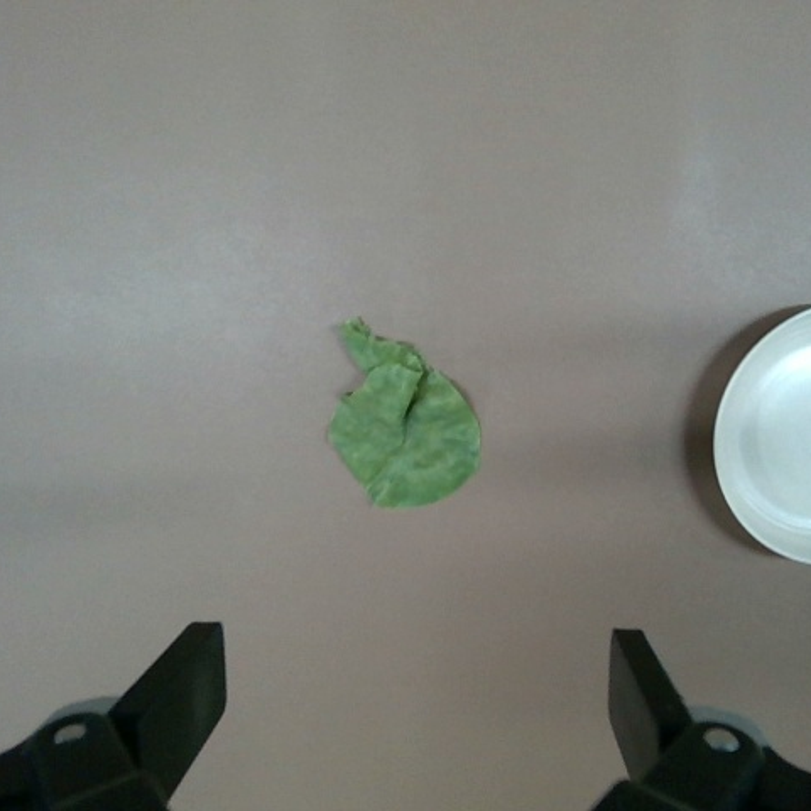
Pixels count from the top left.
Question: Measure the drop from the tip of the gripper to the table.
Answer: 0.330 m

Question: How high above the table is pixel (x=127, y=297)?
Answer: 0.000 m

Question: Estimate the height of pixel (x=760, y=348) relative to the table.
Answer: 0.020 m

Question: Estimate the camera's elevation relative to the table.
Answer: 0.484 m

